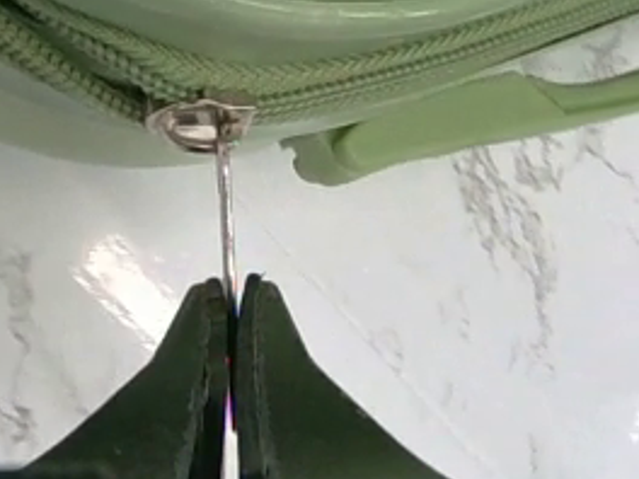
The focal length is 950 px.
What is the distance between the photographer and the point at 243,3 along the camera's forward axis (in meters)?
0.13

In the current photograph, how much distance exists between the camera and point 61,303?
23.5 centimetres

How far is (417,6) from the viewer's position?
137mm

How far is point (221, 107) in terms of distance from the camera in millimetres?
146

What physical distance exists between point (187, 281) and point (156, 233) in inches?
0.60

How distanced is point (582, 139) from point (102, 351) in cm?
17.2

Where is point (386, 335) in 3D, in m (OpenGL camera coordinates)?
(0.019, -0.027, -0.276)

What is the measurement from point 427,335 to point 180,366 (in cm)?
18.2

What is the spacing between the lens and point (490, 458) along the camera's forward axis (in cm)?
28.7

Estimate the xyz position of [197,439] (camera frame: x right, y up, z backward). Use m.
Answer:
(-0.011, -0.018, -0.088)

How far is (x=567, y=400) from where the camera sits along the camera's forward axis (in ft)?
0.99

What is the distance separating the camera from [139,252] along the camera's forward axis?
0.806 feet

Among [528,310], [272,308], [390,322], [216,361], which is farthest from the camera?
[528,310]

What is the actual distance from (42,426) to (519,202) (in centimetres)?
15.9

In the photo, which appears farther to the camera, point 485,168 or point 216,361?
point 485,168

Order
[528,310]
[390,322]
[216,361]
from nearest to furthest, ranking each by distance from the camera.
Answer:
1. [216,361]
2. [390,322]
3. [528,310]

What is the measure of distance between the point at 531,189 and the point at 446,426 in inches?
3.14

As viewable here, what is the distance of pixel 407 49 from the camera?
0.14 metres

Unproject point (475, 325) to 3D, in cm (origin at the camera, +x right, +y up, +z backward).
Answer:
(4.6, -2.5, -29.0)

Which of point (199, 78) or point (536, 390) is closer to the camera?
point (199, 78)

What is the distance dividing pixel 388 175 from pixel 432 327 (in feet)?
0.15

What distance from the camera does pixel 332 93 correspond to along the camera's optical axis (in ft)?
0.49

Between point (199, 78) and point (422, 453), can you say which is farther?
point (422, 453)
